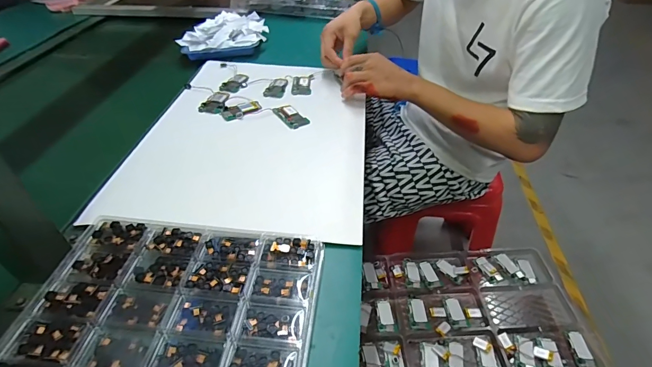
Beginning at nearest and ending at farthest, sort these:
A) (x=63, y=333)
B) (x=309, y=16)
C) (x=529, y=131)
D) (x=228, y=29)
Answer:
(x=63, y=333), (x=529, y=131), (x=228, y=29), (x=309, y=16)

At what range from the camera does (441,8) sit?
74.9 cm

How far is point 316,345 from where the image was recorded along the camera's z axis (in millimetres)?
352

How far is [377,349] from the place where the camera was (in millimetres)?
689

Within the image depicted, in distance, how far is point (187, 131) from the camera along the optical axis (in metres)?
0.612

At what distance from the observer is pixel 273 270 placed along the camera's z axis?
400mm

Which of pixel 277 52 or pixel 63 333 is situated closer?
pixel 63 333

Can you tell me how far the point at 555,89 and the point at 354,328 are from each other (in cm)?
47.9

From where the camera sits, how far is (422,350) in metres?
0.685

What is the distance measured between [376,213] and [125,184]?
0.538 metres

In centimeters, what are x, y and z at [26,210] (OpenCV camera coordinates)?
(-28.2, 2.5, 35.6)

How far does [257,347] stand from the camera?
0.339 metres

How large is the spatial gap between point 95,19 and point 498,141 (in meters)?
1.109

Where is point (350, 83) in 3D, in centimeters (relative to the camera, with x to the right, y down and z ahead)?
(4.5, -18.3, 67.7)

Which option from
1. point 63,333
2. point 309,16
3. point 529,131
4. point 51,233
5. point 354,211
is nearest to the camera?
point 63,333

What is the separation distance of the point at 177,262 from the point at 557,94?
58.8cm

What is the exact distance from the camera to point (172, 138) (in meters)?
0.596

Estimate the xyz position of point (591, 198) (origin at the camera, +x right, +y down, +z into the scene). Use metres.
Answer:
(1.125, 0.063, 1.535)

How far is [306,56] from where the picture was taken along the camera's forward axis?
909mm

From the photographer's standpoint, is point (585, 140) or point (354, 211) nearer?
point (354, 211)

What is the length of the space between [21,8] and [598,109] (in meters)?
2.342

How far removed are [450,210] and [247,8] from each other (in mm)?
799

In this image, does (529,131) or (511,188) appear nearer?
(529,131)
